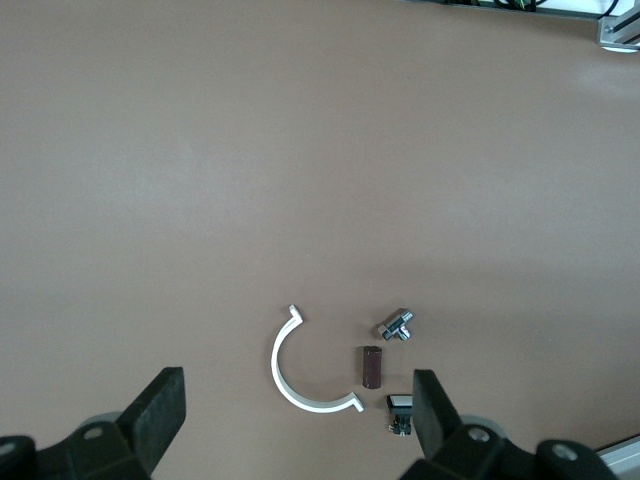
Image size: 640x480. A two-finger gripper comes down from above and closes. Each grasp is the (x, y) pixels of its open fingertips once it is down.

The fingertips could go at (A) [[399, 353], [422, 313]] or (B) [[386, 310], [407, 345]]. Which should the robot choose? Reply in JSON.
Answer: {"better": "B", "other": "slips"}

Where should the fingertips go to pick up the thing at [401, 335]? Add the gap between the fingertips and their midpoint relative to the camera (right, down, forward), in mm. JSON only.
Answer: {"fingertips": [[388, 312], [408, 341]], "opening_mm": 59, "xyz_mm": [121, 134, 624]}

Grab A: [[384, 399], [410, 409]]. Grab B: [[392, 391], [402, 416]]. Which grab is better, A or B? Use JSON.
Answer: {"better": "A", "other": "finger_hits_object"}

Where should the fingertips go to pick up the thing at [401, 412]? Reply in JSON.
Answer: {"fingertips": [[386, 415], [410, 413]]}

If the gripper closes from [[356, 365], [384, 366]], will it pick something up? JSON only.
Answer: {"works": true}

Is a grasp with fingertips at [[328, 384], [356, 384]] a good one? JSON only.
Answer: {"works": false, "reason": "misses"}

